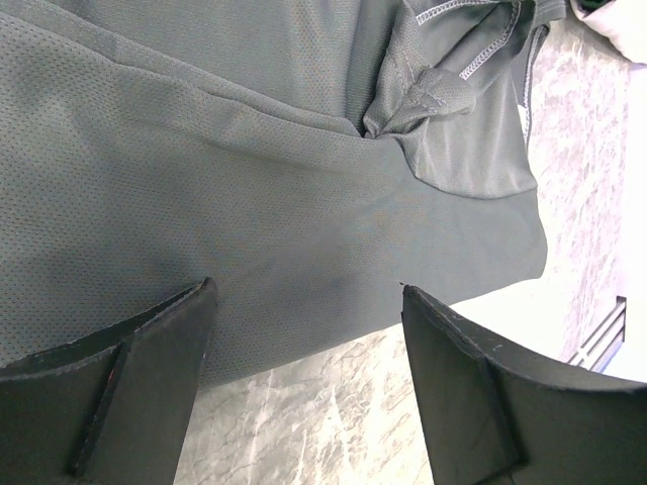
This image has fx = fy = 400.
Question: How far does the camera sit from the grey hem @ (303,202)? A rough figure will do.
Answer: 0.17 m, roughly.

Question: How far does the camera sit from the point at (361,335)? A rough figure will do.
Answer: 0.21 m, roughly.

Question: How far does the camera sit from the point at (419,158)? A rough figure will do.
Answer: 0.21 m, roughly.

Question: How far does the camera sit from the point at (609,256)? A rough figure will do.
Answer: 0.51 m, roughly.

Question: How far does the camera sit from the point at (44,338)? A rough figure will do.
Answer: 0.12 m, roughly.

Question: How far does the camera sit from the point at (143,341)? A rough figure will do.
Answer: 0.09 m, roughly.

